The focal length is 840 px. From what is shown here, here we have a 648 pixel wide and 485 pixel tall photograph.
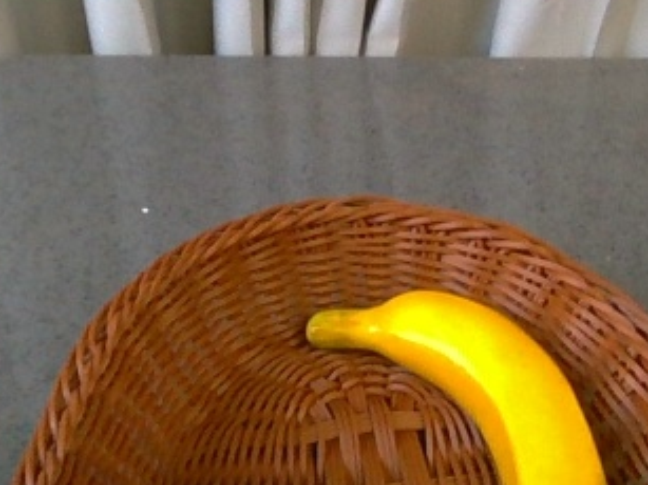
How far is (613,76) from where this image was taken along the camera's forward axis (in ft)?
2.135

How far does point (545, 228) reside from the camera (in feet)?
1.644

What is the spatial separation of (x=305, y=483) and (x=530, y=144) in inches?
12.35

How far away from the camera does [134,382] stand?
1.132ft

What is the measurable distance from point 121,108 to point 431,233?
304 mm

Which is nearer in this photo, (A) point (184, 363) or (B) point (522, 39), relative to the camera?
(A) point (184, 363)

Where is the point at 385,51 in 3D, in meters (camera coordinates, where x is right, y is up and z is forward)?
(0.049, 0.152, 0.662)

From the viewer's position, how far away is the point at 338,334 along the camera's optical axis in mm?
395

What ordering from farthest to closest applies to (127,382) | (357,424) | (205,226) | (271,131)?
(271,131) > (205,226) > (357,424) > (127,382)

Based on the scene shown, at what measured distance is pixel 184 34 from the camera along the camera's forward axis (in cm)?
69.6

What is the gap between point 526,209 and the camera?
20.31 inches

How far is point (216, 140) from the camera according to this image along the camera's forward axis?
57.4cm

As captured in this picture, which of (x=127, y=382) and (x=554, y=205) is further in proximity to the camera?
(x=554, y=205)

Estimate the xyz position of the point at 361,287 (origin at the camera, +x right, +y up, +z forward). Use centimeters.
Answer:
(1.8, -2.1, 40.8)

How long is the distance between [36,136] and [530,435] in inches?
15.82

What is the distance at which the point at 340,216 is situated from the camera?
397 millimetres

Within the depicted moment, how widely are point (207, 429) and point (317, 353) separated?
6.4 cm

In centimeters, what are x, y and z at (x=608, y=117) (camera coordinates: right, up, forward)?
(20.1, 9.0, 60.1)

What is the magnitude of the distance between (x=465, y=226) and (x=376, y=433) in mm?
100

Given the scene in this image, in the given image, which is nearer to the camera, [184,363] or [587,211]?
[184,363]

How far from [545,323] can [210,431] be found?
15.1 centimetres

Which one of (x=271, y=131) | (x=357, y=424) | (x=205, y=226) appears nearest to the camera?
(x=357, y=424)

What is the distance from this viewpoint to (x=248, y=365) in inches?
15.45
